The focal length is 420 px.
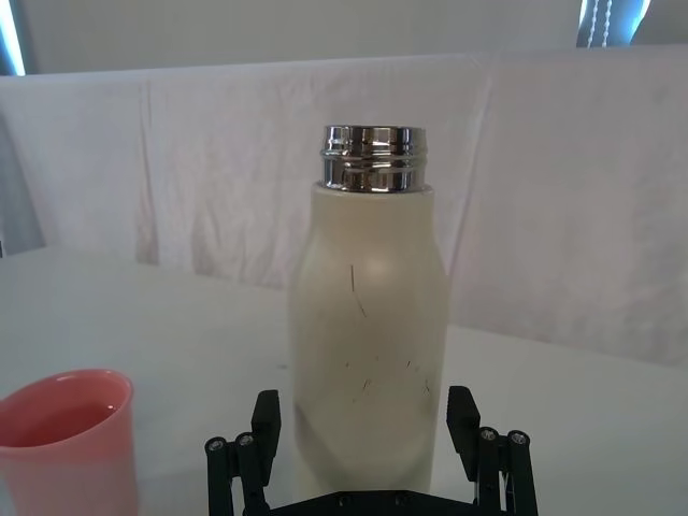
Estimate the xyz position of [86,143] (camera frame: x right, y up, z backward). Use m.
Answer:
(-0.474, 0.220, -0.762)

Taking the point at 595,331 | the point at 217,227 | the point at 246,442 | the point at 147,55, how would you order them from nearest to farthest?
the point at 246,442 → the point at 595,331 → the point at 217,227 → the point at 147,55

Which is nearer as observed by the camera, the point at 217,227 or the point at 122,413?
the point at 122,413

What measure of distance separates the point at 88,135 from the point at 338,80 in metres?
0.501

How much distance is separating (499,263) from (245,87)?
42.3cm

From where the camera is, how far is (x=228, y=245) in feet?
2.266

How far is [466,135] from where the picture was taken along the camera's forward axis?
49.3 centimetres

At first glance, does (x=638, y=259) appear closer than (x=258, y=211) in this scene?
Yes

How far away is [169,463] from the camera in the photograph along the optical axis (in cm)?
29.2

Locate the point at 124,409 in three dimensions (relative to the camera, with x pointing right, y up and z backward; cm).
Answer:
(-11.7, -7.6, -22.1)

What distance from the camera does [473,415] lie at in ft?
0.508

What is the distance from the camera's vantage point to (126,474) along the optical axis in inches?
9.13

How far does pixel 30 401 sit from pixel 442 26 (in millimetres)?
756

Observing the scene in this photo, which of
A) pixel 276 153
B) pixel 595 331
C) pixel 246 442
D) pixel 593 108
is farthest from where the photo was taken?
pixel 276 153

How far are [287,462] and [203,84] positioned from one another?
554 mm

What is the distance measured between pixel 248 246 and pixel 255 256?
18 millimetres

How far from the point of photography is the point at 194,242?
0.721 metres

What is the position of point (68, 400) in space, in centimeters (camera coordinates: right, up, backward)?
(-16.4, -8.0, -24.6)

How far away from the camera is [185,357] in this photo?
42.7 cm

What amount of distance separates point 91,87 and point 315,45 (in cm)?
40.9

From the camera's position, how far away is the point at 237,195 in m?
0.657

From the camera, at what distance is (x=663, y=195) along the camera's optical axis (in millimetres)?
435
